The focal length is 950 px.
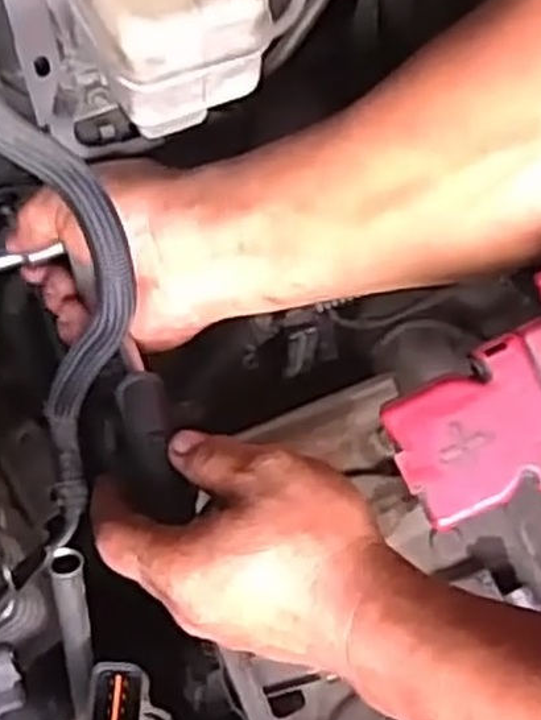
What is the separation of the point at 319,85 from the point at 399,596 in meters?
0.317

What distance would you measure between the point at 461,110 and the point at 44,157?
0.521ft

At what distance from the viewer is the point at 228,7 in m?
0.334

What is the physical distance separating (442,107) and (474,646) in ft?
0.638

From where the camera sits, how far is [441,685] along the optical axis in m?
0.318

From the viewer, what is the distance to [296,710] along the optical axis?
18.85 inches

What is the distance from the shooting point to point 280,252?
41.4cm

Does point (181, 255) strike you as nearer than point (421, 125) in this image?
No

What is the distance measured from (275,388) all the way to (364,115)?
191 millimetres

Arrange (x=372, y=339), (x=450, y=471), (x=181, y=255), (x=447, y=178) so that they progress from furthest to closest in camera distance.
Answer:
1. (x=372, y=339)
2. (x=181, y=255)
3. (x=447, y=178)
4. (x=450, y=471)

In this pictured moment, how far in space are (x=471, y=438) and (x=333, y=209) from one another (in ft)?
0.390

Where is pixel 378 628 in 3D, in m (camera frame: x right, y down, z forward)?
(0.038, 0.096, 0.334)

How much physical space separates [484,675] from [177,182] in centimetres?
25.0

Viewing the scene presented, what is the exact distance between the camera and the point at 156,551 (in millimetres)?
369

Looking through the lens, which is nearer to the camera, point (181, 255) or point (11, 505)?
point (181, 255)

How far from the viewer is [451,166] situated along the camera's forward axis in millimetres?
360

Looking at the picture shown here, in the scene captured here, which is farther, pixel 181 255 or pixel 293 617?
pixel 181 255

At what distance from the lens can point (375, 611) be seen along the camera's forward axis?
1.104 ft

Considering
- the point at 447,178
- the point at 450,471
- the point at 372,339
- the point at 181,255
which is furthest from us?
the point at 372,339

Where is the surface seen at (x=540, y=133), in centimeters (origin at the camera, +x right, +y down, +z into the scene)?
(9.3, -7.7, 33.9)

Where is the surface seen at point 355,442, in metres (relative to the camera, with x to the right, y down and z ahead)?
(0.048, 0.047, 0.536)

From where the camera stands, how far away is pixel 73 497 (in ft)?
1.600

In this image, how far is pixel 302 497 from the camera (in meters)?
0.361
